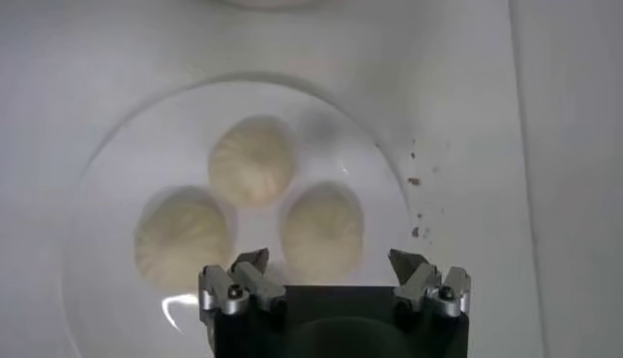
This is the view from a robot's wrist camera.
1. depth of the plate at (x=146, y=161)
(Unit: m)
approximately 0.294 m
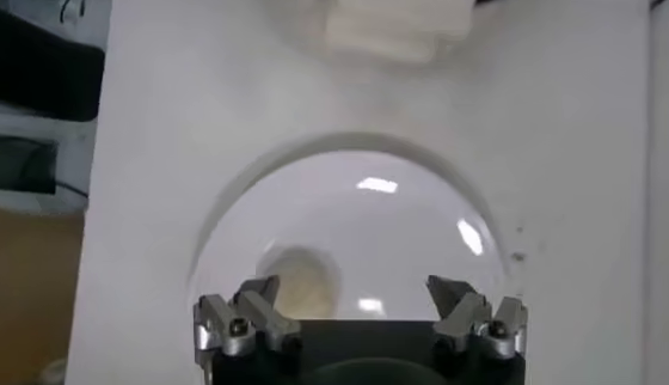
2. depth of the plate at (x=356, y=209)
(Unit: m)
approximately 0.398 m
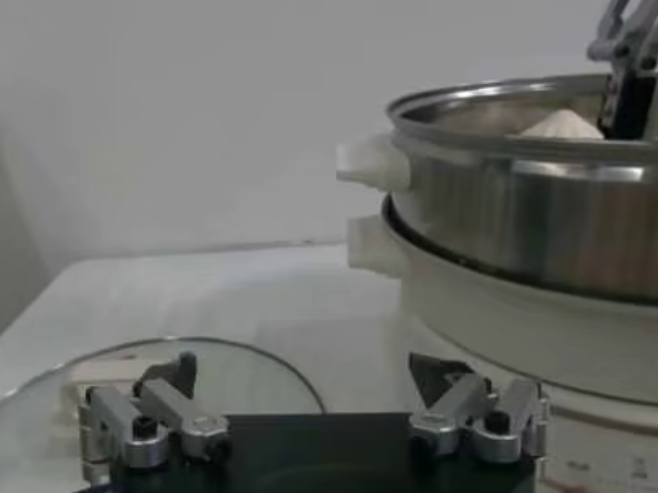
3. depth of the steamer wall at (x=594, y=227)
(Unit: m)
approximately 0.246 m
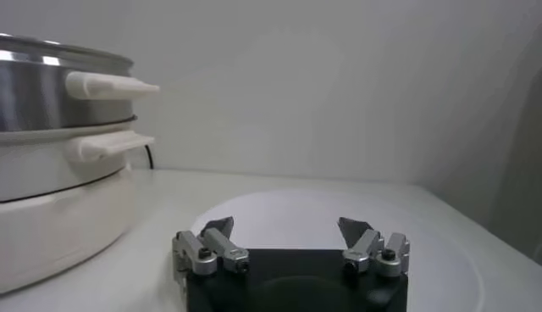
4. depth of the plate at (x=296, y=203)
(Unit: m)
approximately 0.453 m
